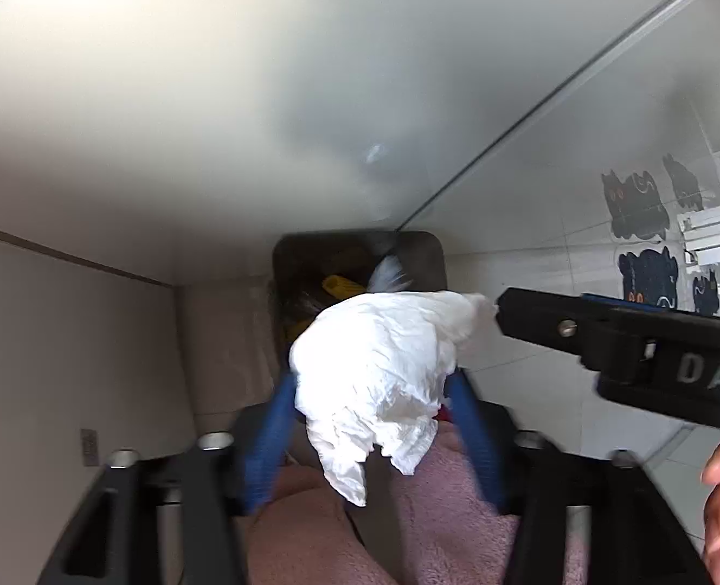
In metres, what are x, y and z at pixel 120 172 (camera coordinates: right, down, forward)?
(-0.137, -0.068, 0.144)

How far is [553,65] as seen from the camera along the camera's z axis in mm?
98

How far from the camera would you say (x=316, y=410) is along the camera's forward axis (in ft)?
0.335

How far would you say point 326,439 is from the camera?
10.2cm

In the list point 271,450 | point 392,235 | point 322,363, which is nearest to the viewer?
point 271,450

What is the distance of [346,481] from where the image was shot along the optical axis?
101 mm

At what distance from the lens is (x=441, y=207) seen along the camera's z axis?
1.041ft

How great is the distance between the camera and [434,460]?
1.456ft

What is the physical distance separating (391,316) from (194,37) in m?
0.115

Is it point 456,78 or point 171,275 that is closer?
point 456,78

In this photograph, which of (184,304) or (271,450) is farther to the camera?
(184,304)

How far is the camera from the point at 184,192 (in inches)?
7.71

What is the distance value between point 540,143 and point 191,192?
0.232m

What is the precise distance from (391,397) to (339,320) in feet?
0.099

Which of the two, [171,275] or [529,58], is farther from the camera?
[171,275]

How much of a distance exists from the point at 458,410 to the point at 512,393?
31.66 inches

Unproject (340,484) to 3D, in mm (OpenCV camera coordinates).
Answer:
(-7, 66, 101)

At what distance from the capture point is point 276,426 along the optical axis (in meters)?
0.086

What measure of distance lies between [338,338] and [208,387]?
0.630 meters

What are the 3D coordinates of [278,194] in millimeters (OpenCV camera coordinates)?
(-60, -72, 235)

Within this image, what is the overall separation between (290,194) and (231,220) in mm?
74

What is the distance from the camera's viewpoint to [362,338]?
0.102 metres

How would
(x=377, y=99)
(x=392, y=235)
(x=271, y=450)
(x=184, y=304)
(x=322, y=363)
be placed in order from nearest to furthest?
(x=271, y=450) → (x=322, y=363) → (x=377, y=99) → (x=392, y=235) → (x=184, y=304)
